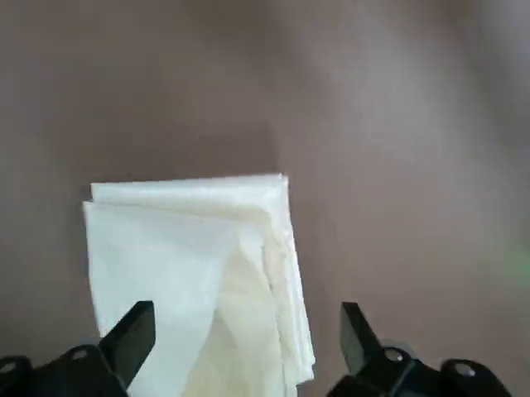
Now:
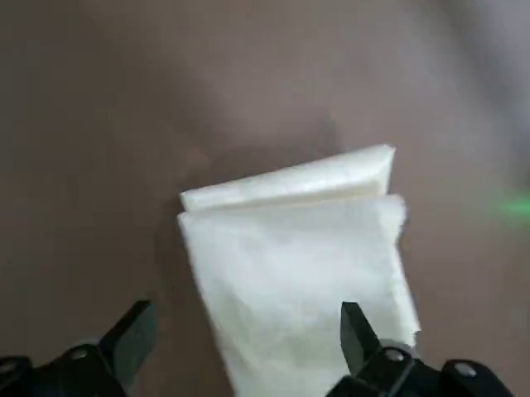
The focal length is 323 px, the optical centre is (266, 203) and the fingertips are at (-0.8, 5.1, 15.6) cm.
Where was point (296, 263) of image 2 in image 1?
[162, 268]
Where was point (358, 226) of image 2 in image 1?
[216, 245]
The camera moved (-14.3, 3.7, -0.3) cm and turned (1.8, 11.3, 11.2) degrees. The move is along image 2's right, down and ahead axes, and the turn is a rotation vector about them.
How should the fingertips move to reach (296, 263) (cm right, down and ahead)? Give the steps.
Match in image 1: (162, 268)
Lens distortion: small
With the camera's turn undone = (162, 268) rotated by (-1.8, -11.3, -11.2) degrees = (103, 312)
Parallax in x = 103 − 296 = -193 px
Pixels from centre = 103 − 266 = -163 px
Depth = (focal length × move right − pixels from centre × move ahead) / parallax = (323 × (-14.3) − (-163) × (-0.3)) / (-193) = (-4618.9 − 48.9) / (-193) = -4667.8 / (-193) = 24.2 cm
Right of the camera = (x − centre x) × depth / focal length = (296 − 266) × 24.2 / 323 = 2.2 cm
Down from the camera = (y − centre y) × depth / focal length = (263 − 203) × 24.2 / 323 = 4.5 cm
Offset = (right, down, depth) − fingertips = (2.2, 4.5, 24.2) − (-0.8, 5.1, 15.6) = (3.0, -0.6, 8.6) cm
Is that point where the fingertips would close? no
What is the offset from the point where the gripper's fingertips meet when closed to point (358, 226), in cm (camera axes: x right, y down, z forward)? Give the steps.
Match in image 1: (216, 245)
Lens distortion: small
With the camera's turn undone = (216, 245) rotated by (-1.8, -11.3, -11.2) degrees = (159, 274)
Parallax in x = 159 − 358 = -199 px
Pixels from centre = 159 − 266 = -107 px
Depth = (focal length × move right − pixels from centre × move ahead) / parallax = (323 × (-14.3) − (-107) × (-0.3)) / (-199) = (-4618.9 − 32.1) / (-199) = -4651 / (-199) = 23.4 cm
Right of the camera = (x − centre x) × depth / focal length = (358 − 266) × 23.4 / 323 = 6.7 cm
Down from the camera = (y − centre y) × depth / focal length = (226 − 203) × 23.4 / 323 = 1.7 cm
Offset = (right, down, depth) − fingertips = (6.7, 1.7, 23.4) − (-0.8, 5.1, 15.6) = (7.5, -3.4, 7.8) cm
Is that point where the fingertips would close? no
